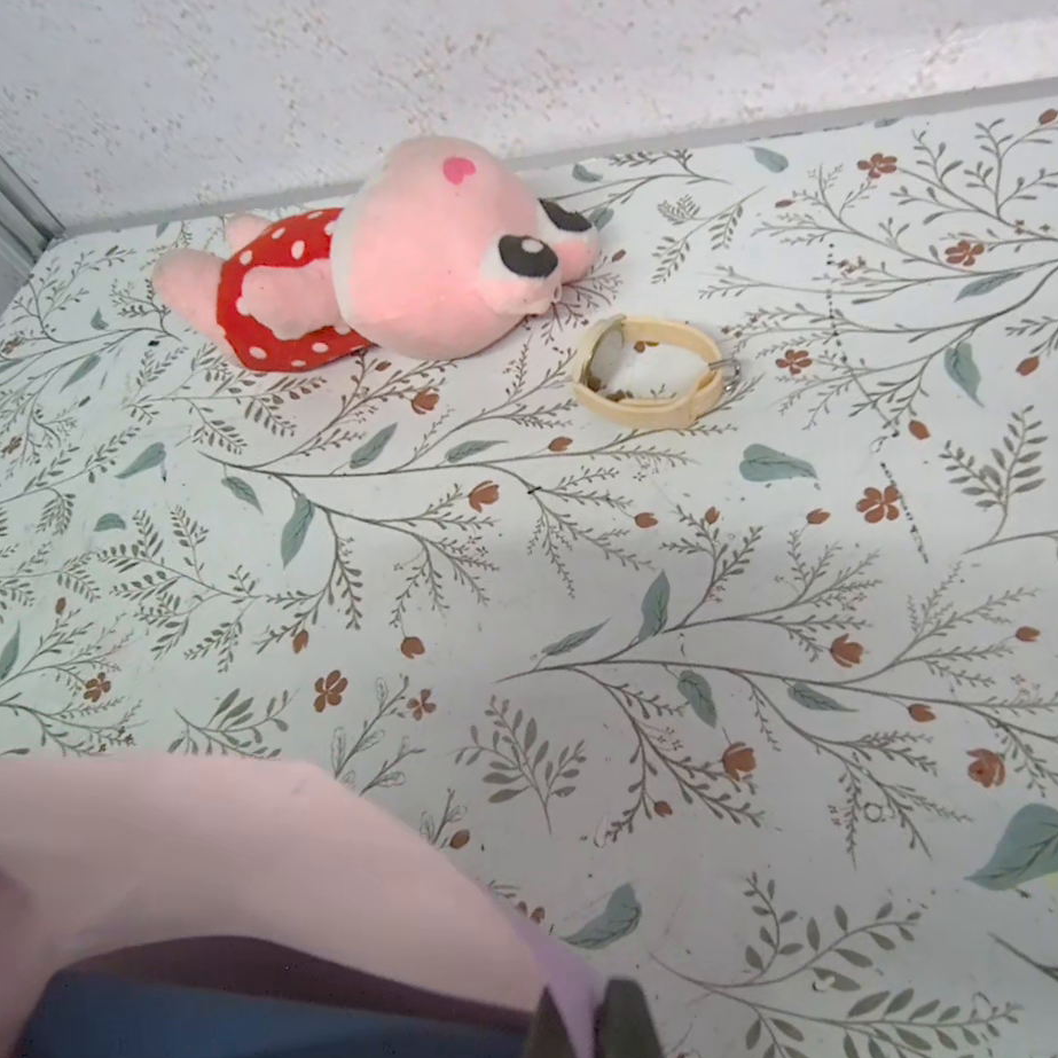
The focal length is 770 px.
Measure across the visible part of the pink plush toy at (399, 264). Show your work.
True size ≈ 17.8 cm
Opposite edges: (220, 344), (546, 200)
Size in pixels = √((546 - 220)² + (344 - 200)²) = 356 px
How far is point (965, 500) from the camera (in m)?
0.290
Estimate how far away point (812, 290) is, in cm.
36.1
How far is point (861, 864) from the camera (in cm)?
24.1
